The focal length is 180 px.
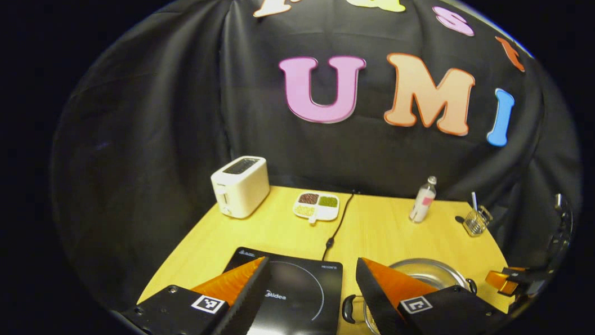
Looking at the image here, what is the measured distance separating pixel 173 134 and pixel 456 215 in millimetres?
1192

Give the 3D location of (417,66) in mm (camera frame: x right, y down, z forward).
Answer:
(382, -399, 411)

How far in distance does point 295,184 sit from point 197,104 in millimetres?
564

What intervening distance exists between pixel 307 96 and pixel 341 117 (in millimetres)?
148

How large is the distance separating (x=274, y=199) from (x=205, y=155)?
0.350 m

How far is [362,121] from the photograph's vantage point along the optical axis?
1.882 feet

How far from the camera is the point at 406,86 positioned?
46.4 cm

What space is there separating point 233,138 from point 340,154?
0.461 meters

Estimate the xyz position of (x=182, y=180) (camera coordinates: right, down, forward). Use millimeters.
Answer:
(-416, 42, 554)

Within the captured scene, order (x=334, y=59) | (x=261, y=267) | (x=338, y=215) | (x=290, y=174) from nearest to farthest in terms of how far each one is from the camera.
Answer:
(x=261, y=267)
(x=334, y=59)
(x=338, y=215)
(x=290, y=174)

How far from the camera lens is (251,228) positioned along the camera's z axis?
54.3cm

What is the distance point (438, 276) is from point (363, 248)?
0.818ft

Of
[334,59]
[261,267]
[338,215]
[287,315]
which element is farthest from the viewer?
[338,215]

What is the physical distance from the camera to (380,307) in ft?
0.222

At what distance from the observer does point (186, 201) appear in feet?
1.853

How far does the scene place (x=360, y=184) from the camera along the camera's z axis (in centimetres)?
69.9

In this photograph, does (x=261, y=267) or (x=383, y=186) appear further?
(x=383, y=186)

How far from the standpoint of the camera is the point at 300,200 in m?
0.679

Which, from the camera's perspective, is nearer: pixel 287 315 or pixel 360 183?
pixel 287 315

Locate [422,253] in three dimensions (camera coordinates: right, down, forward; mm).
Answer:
(398, 308, 412)

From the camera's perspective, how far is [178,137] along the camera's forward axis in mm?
525

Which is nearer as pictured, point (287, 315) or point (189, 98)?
point (287, 315)

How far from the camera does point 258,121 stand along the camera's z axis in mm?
695
